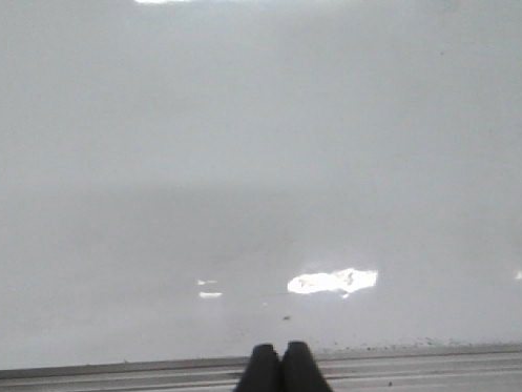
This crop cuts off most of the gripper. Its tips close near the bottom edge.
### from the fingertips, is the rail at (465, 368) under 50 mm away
No.

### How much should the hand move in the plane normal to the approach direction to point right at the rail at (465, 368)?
Right: 60 mm and down: 26 mm.

